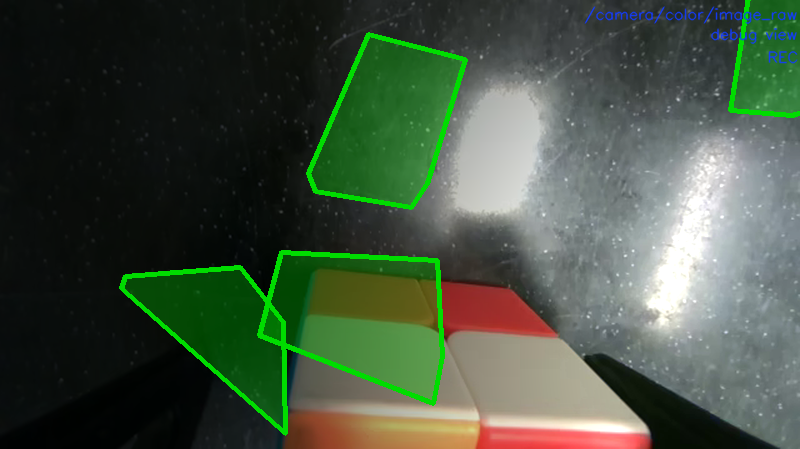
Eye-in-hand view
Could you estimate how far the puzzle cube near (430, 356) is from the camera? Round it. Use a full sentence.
As far as I can tell, the puzzle cube near (430, 356) is 7cm from the camera.
